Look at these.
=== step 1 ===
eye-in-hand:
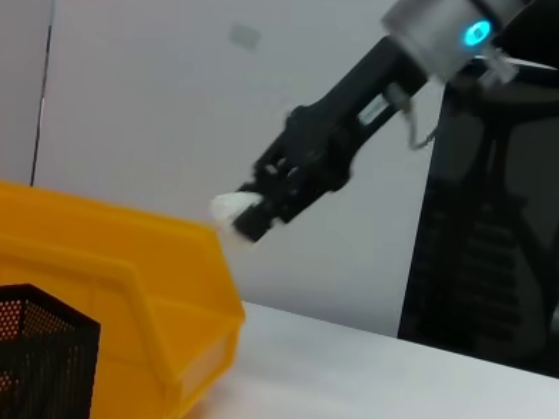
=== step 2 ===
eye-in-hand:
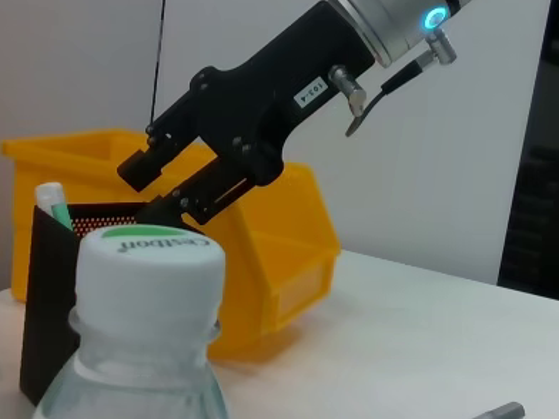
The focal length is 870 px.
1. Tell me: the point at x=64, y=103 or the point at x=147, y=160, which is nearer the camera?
point at x=147, y=160
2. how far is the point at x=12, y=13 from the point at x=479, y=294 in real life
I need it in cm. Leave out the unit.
48
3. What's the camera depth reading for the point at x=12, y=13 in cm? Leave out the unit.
69
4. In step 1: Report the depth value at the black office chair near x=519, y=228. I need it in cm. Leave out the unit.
169
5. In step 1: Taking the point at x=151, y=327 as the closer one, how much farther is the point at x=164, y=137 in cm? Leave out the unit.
38
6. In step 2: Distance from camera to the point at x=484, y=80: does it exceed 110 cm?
No.
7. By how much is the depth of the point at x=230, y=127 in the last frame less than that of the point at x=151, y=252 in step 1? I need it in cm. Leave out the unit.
17
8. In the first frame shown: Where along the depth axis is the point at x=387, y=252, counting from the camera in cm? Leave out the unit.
86
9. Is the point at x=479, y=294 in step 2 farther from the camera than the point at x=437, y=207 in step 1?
No.
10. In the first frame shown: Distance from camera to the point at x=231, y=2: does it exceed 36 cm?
Yes.
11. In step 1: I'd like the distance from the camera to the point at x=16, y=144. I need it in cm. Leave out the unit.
84
